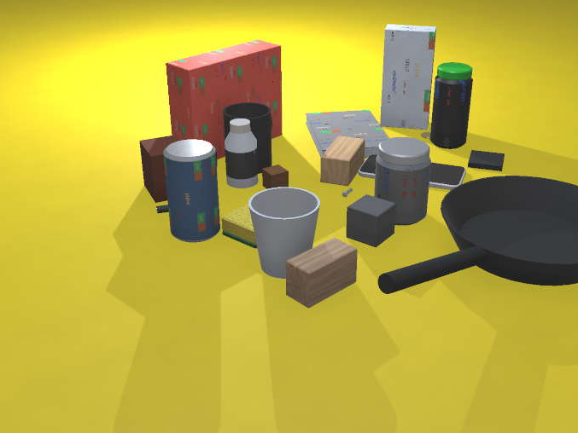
Q: What distance separates the jar at (404, 177) from the camera (cm)? Format: JSON
A: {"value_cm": 97.8}
Q: The jar at (404, 177) from the tile at (486, 160), distance (cm)? Format: JSON
A: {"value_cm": 27.1}
Q: Looking at this photo, what's the depth of the can at (192, 190) (cm)? Format: JSON
A: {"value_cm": 94.3}
Q: Checking: how far is the tile at (486, 160) from my camera right now (cm)? Format: JSON
A: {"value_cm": 118.9}
Q: Quick sanity check: pixel (300, 248) more than 200 cm out from the camera? Format: JSON
A: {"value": false}
Q: The block at (370, 220) — depth (cm)? Format: JSON
A: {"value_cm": 95.2}
Q: which one is more distant pixel (487, 195) or pixel (423, 81)
Format: JSON
A: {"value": "pixel (423, 81)"}
Q: Camera-to-pixel (438, 101) range (cm)? Format: JSON
A: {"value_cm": 122.4}
